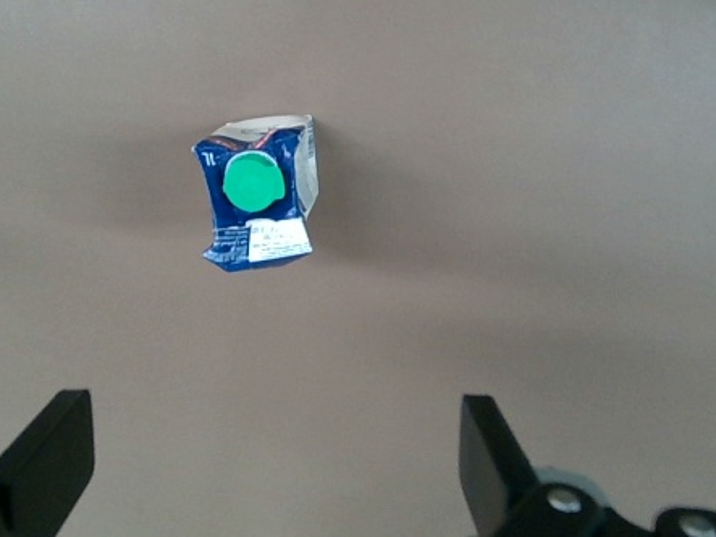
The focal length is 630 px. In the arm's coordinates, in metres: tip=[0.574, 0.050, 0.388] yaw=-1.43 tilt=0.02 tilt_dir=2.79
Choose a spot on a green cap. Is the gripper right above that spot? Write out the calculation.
Green cap: at (252, 180)
Where the gripper would land: (305, 240)
Gap right in the picture ≈ -0.029 m
Gap up in the picture ≈ 0.035 m
Picture right, in the arm's axes = (cos(yaw), sin(yaw)) = (cos(-1.43), sin(-1.43)) = (0.140, -0.990)
Picture up, in the arm's axes = (-sin(yaw), cos(yaw)) = (0.990, 0.140)
Move = gap right × picture right + gap up × picture up = -0.029 × (0.140, -0.990) + 0.035 × (0.990, 0.140) = (0.031, 0.034) m
New position = tip + move = (0.574, 0.050) + (0.031, 0.034) = (0.605, 0.084) m
Length of the move = √(0.031² + 0.034²) = 0.046 m
Lined up (within 0.02 m)? 0.046 ≥ 0.02, so no
